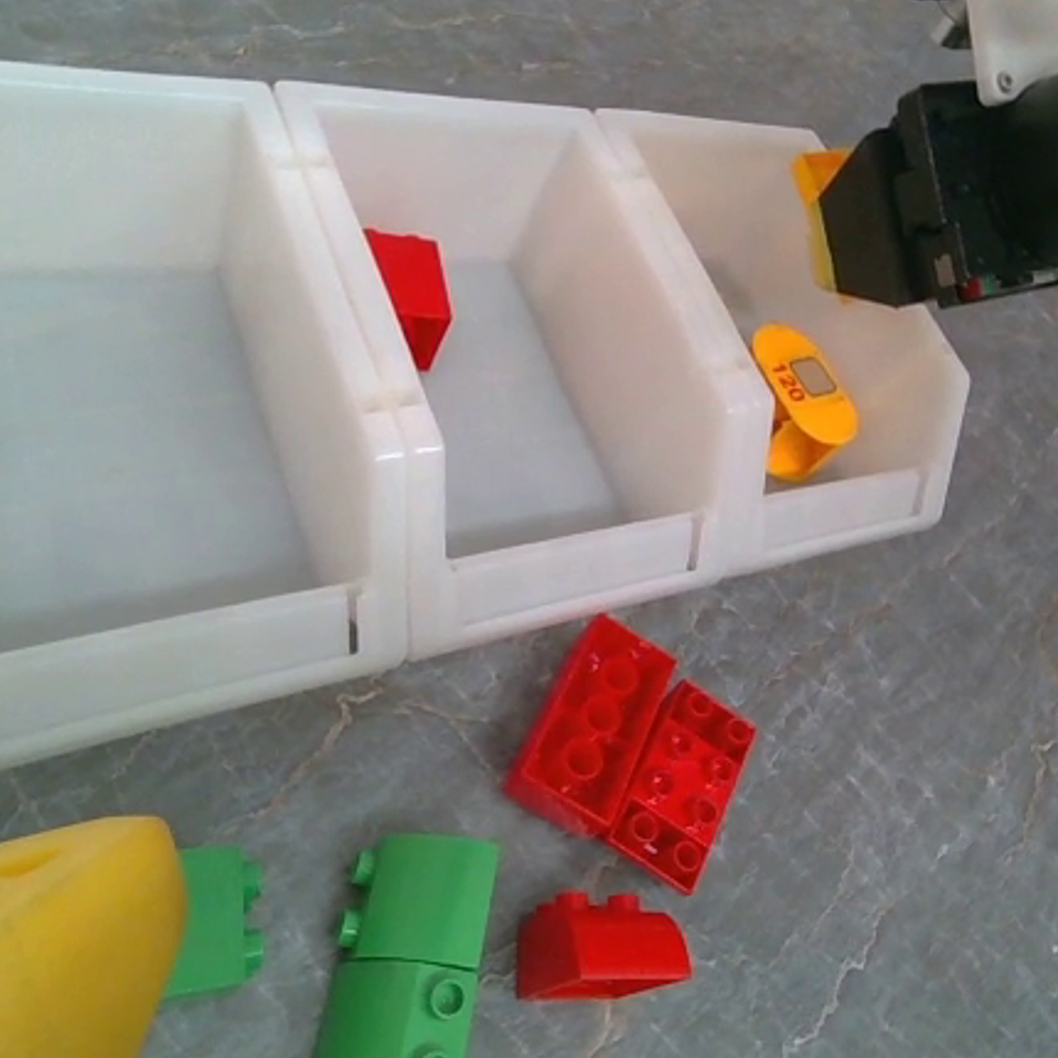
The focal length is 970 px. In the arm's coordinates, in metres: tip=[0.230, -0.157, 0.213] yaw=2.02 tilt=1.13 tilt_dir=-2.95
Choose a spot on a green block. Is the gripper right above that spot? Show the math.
Green block: pixel (222, 950)
Spot straight below the gripper: (283, 1055)
Offset right in the image ≈ -0.023 m
Offset up in the image ≈ 0.018 m
Image right, in the arm's axes = (cos(yaw), sin(yaw)) = (cos(2.02), sin(2.02)) = (-0.434, 0.901)
Image up, in the arm's axes = (-sin(yaw), cos(yaw)) = (-0.901, -0.434)
Move = offset right * image right + offset up * image up = -0.023 * (-0.434, 0.901) + 0.018 * (-0.901, -0.434) = (-0.006, -0.029) m
New position = tip + move = (0.230, -0.157) + (-0.006, -0.029) = (0.224, -0.186) m
Length of the move = sqrt((-0.006)^2 + (-0.029)^2) = 0.030 m
Lined up (within 0.02 m)? 0.030 >= 0.02, so no
